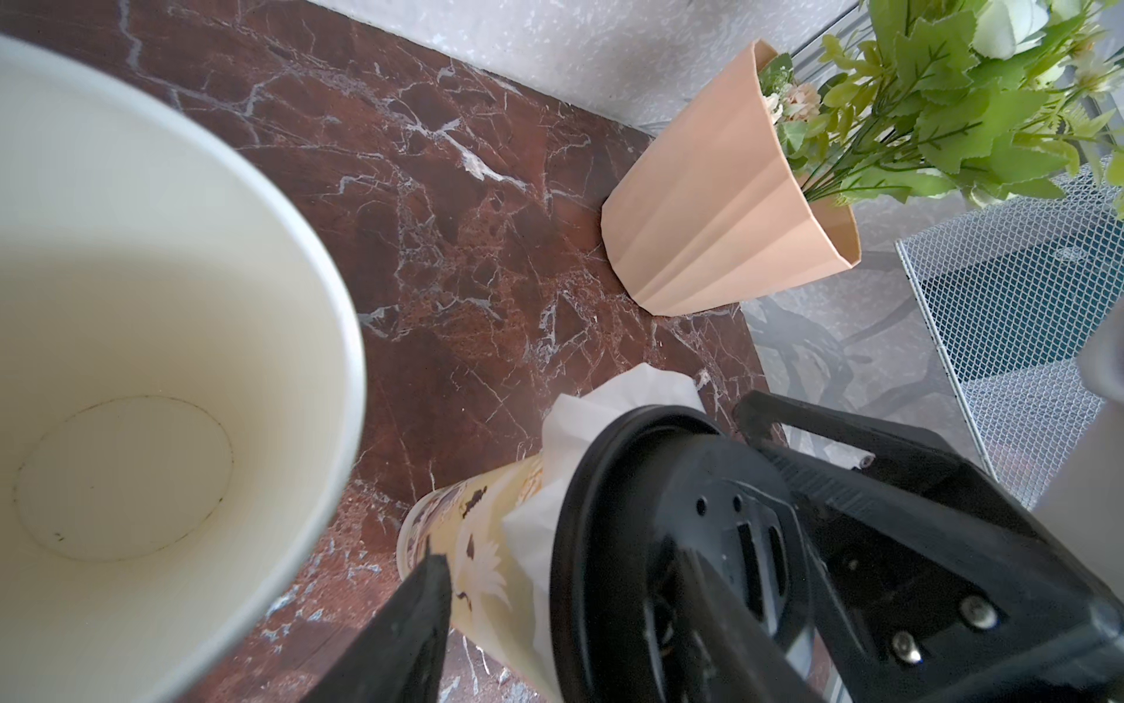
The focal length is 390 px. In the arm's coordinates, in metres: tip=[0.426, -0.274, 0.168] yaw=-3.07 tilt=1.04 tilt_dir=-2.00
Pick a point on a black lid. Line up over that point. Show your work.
Black lid: at (669, 487)
Going straight down, the gripper lands at: (559, 573)
Error right in the picture: about 0.013 m
Error up in the picture: about 0.017 m
Picture right, in the arm's axes = (cos(yaw), sin(yaw)) = (cos(-3.07), sin(-3.07)) = (-0.997, -0.072)
Picture up, in the arm's axes = (-sin(yaw), cos(yaw)) = (0.072, -0.997)
Move = error right * picture right + error up * picture up = 0.013 * (-0.997, -0.072) + 0.017 * (0.072, -0.997) = (-0.012, -0.018) m
Goal = tip + move = (0.426, -0.274) + (-0.012, -0.018) = (0.414, -0.292) m
Distance to move = sqrt((-0.012)^2 + (-0.018)^2) = 0.022 m
Lined up before the move (within 0.02 m)? 0.022 >= 0.02, so no
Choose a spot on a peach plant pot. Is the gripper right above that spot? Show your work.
Peach plant pot: at (716, 235)
Going straight down, the gripper lands at: (559, 573)
Error right in the picture: about 0.202 m
Error up in the picture: about 0.214 m
Picture right, in the arm's axes = (cos(yaw), sin(yaw)) = (cos(-3.07), sin(-3.07)) = (-0.997, -0.072)
Picture up, in the arm's axes = (-sin(yaw), cos(yaw)) = (0.072, -0.997)
Move = error right * picture right + error up * picture up = 0.202 * (-0.997, -0.072) + 0.214 * (0.072, -0.997) = (-0.186, -0.228) m
Goal = tip + move = (0.426, -0.274) + (-0.186, -0.228) = (0.240, -0.502) m
Distance to move = sqrt((-0.186)^2 + (-0.228)^2) = 0.294 m
Lined up (within 0.02 m)? 0.294 >= 0.02, so no
